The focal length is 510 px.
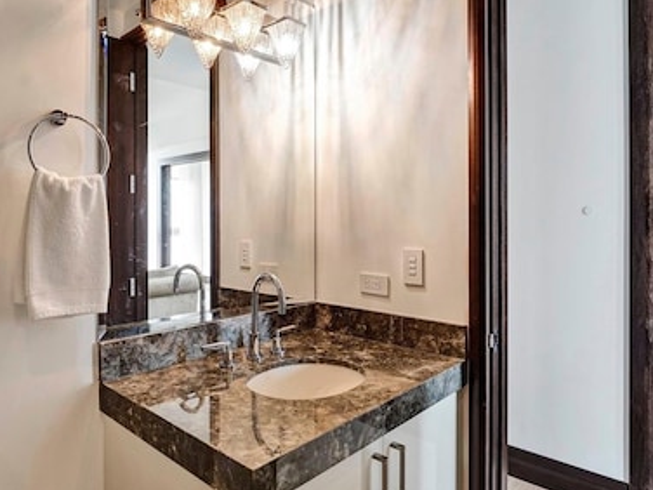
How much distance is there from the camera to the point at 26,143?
111 cm

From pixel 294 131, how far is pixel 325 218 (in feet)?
1.16

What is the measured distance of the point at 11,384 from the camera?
1124 mm

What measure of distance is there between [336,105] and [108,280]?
1076mm

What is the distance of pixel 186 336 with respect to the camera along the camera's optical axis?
1.49 m

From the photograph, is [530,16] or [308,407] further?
[530,16]

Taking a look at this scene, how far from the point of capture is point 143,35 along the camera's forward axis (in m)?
1.36

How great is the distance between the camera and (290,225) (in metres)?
1.93

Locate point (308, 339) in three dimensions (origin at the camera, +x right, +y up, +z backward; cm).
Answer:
(-7, -33, -187)

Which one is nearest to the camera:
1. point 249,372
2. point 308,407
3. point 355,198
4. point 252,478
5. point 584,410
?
point 252,478

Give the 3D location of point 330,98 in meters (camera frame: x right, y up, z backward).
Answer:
(0.01, 0.56, -1.91)

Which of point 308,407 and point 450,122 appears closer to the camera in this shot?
point 308,407

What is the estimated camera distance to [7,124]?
42.5 inches

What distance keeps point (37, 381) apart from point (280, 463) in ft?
2.09

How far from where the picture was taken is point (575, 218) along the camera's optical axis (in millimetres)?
2380

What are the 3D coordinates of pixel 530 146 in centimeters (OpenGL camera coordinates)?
(95, 47, -248)

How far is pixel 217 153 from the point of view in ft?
5.48

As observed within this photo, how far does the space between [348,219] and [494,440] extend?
83 centimetres

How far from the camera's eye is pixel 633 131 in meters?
2.20

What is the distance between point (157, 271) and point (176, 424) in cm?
53

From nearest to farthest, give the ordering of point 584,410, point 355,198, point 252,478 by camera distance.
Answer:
point 252,478
point 355,198
point 584,410

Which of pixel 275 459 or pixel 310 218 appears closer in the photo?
pixel 275 459

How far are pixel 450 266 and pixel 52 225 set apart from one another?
1155 millimetres
